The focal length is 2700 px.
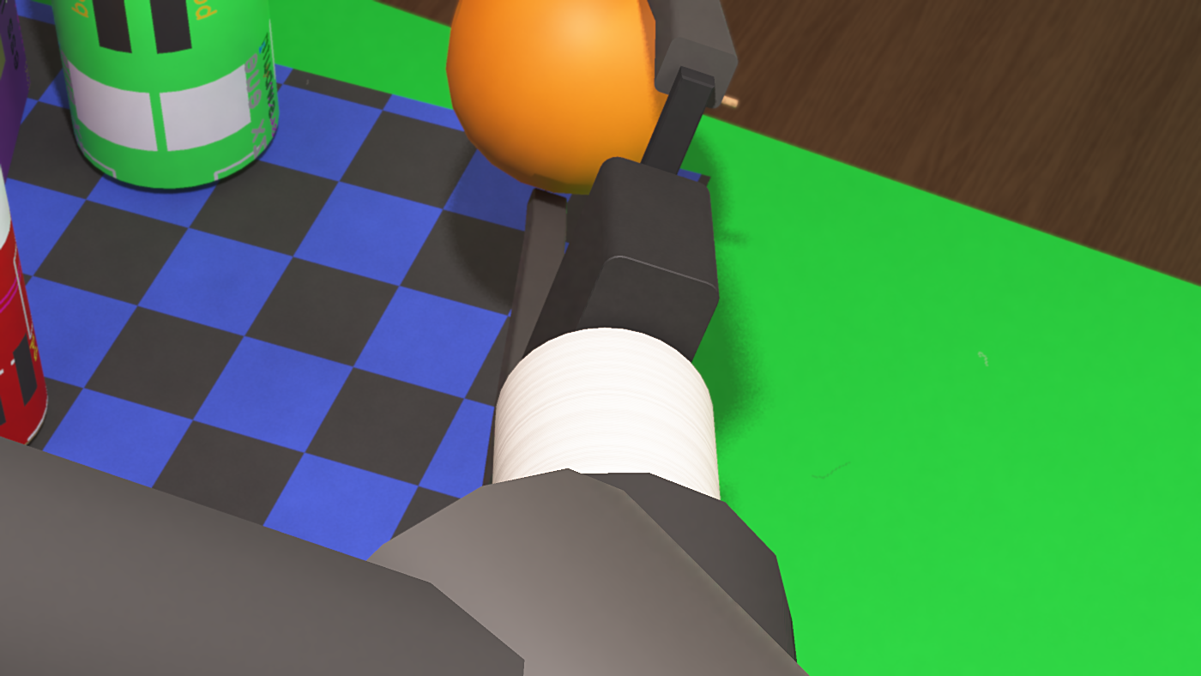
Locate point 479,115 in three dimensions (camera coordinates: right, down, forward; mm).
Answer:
(-34, -62, 749)

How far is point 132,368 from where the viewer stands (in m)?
0.865

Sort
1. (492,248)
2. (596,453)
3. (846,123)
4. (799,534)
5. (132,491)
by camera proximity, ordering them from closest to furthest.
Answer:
(132,491) < (596,453) < (799,534) < (492,248) < (846,123)

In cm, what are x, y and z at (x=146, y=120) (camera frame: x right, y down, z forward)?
(-15.0, -7.2, 89.0)

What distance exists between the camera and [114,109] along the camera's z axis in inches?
35.03

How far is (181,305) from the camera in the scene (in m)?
0.884

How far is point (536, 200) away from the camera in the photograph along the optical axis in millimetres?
774

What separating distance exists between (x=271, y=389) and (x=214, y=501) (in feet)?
0.157

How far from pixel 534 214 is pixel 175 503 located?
327mm

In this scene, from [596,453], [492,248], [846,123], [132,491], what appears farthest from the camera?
[846,123]

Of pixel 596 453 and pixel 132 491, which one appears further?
pixel 596 453

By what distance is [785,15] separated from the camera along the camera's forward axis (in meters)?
2.064

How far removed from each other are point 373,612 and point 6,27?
51.8 centimetres

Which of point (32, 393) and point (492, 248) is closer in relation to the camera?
point (32, 393)

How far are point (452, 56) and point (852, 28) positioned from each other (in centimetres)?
132.8

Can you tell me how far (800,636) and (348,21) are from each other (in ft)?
1.026

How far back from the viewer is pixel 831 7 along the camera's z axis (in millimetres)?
2071

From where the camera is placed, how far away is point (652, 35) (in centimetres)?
73.5

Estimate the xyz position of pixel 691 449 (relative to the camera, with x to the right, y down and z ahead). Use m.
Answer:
(0.019, 0.024, 0.567)

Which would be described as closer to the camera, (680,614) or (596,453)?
(680,614)

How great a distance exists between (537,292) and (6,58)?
265 mm

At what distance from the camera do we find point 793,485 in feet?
2.748

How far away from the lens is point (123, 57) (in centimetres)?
87.0
